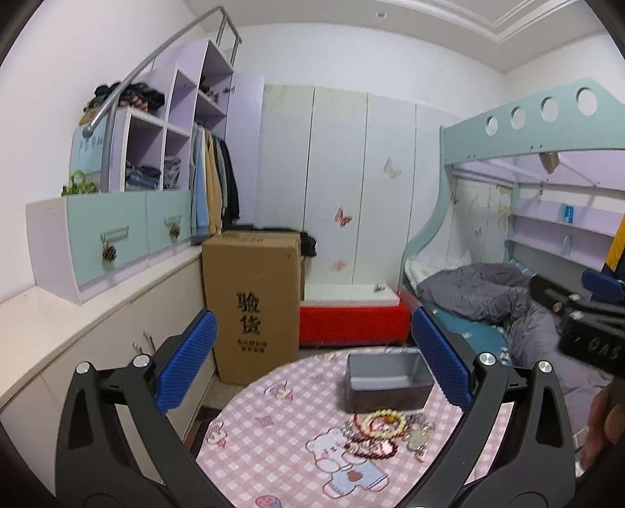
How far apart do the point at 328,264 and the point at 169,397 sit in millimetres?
1713

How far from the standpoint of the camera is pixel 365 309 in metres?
1.468

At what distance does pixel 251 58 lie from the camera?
143.3cm

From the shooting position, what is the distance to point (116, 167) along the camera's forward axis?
55.9 cm

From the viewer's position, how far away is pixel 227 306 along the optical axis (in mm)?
1045

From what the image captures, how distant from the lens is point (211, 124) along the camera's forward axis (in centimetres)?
143.6

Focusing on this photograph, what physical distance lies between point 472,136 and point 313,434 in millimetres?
1656

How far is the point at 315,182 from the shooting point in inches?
64.83

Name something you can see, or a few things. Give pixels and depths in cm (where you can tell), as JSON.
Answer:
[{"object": "dark red bead bracelet", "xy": [371, 448]}, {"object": "tall cardboard box", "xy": [252, 301], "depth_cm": 104.3}, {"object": "red bench", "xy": [352, 324], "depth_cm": 146.3}, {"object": "cream bead bracelet", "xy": [384, 421]}, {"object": "pink checked cloth", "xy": [274, 442], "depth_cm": 25.8}]

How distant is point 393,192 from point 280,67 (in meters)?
1.284

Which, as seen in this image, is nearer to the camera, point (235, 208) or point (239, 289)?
point (239, 289)

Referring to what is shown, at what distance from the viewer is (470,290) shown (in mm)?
1269

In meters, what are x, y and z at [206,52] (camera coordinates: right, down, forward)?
(-0.642, -1.123, 0.993)

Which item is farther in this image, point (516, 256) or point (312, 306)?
point (516, 256)

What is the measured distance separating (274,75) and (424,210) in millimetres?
1540

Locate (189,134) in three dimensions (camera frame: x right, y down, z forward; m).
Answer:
(-0.620, -0.530, 0.996)

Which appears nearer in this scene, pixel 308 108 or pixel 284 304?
pixel 284 304

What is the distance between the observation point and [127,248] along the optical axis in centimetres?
62.6
